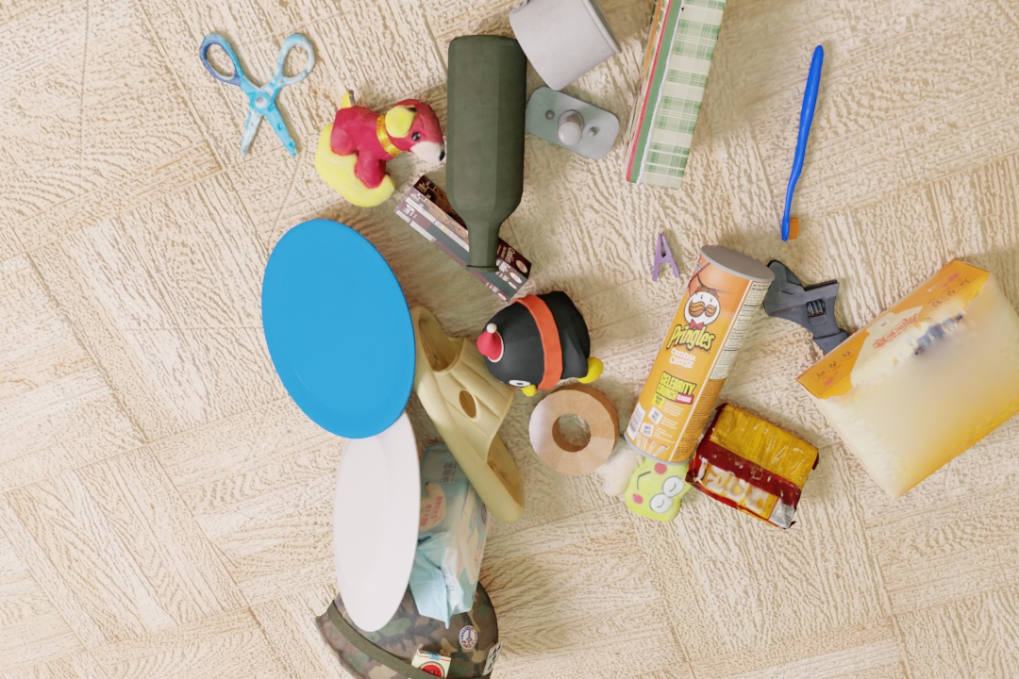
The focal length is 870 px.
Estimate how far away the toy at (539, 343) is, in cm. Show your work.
Edge pixels: (486, 367), (586, 326)
True size parallel to the image plane ≈ 10.8 cm
Size in pixels = √((586 − 486)² + (367 − 326)²) = 108 px
Distance = focal length × true size / size in pixels = 870 × 10.8 / 108 = 87.0 cm
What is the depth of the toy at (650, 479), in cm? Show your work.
Edge pixels: (599, 467), (683, 496)
True size parallel to the image plane ≈ 9.8 cm
Size in pixels = √((683 − 599)² + (496 − 467)²) = 89 px
Distance = focal length × true size / size in pixels = 870 × 9.8 / 89 = 95.8 cm
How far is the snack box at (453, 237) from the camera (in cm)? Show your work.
Edge pixels: (406, 190), (523, 285)
True size parallel to the image plane ≈ 14.9 cm
Size in pixels = √((523 − 406)² + (285 − 190)²) = 151 px
Distance = focal length × true size / size in pixels = 870 × 14.9 / 151 = 85.8 cm
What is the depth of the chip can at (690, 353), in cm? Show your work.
Edge pixels: (743, 253), (656, 460)
True size parallel to the image plane ≈ 22.6 cm
Size in pixels = √((743 − 656)² + (460 − 253)²) = 225 px
Distance = focal length × true size / size in pixels = 870 × 22.6 / 225 = 87.4 cm
